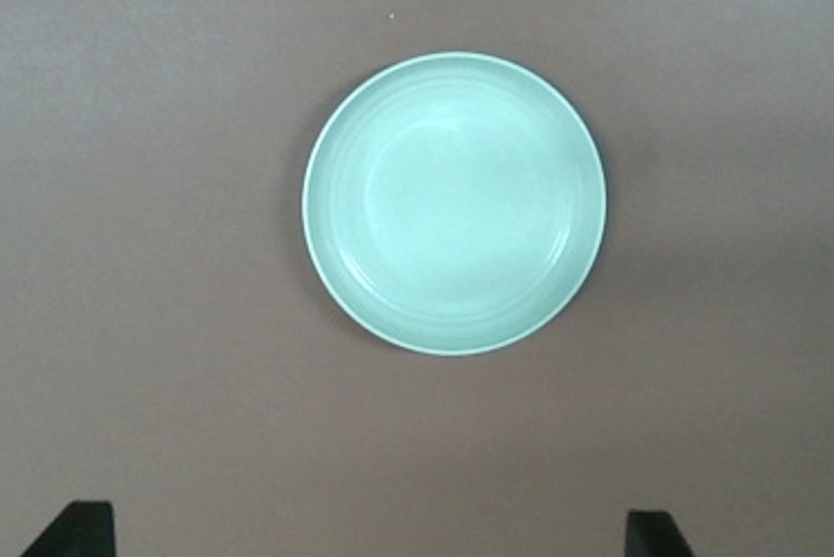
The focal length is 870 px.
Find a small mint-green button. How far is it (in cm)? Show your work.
Pixel: (455, 189)
Edge pixels: (455, 54), (455, 354)
Size in the image = 354 − 54 = 300 px
True size ≈ 18.1 cm
Distance = focal length × true size / size in the image = 870 × 18.1 / 300 = 52.5 cm
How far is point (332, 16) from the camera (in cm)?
51.6
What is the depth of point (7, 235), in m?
0.536
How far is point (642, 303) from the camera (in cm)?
54.3
